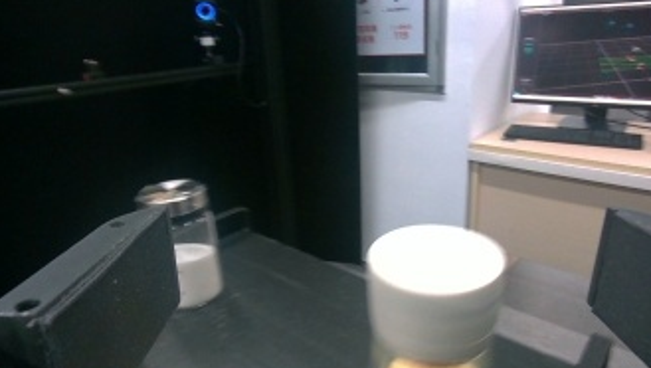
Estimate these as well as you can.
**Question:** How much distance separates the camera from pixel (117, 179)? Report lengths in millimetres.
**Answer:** approximately 1380mm

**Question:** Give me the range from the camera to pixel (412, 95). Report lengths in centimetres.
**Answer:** approximately 168.2cm

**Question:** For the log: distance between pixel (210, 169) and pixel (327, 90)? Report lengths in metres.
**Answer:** approximately 0.550m

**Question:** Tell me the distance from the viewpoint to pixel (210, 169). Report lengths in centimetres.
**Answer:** approximately 161.4cm

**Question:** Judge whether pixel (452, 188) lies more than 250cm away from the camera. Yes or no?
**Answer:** no

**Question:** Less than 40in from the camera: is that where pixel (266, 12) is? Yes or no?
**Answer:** no

